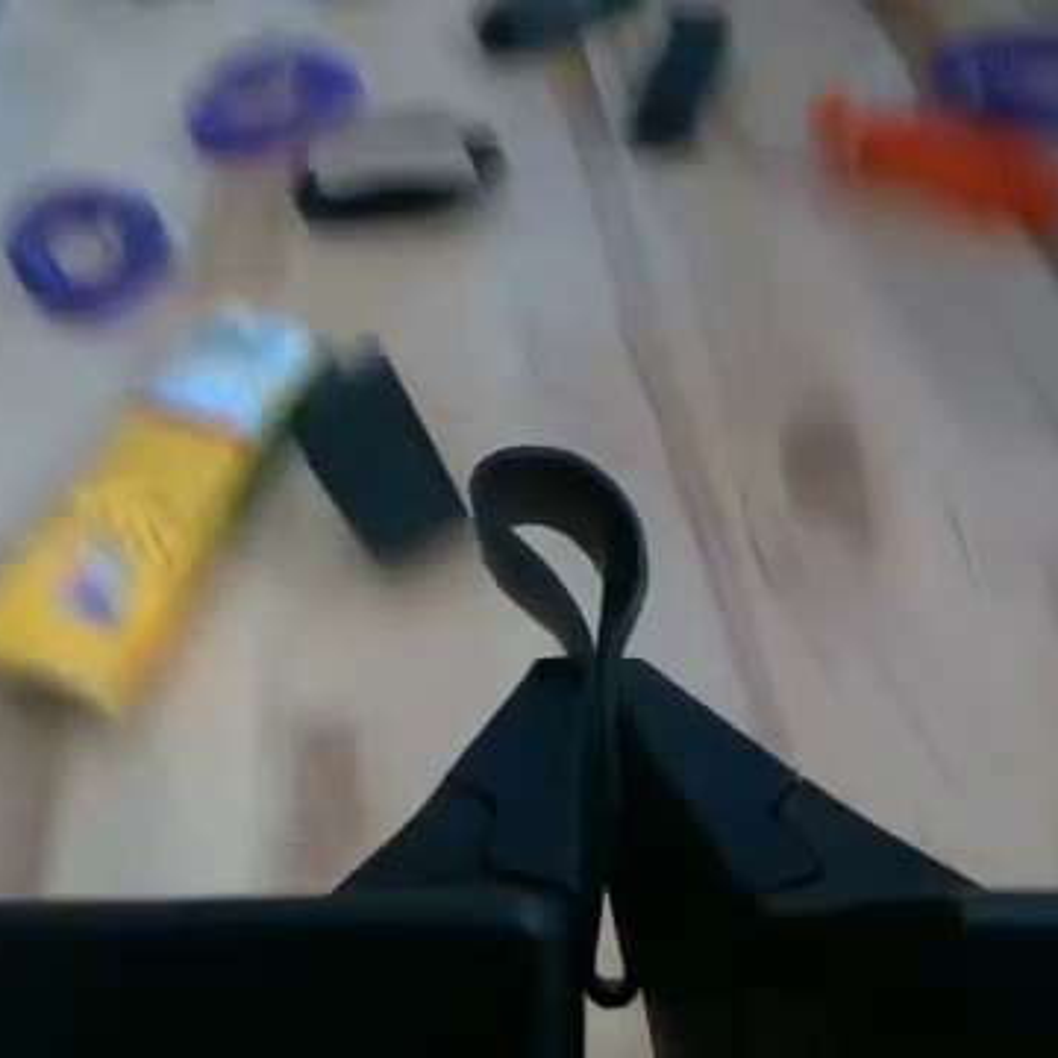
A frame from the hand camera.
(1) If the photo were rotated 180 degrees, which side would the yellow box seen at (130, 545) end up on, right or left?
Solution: Right.
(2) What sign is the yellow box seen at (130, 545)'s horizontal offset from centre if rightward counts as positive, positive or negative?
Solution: Negative.
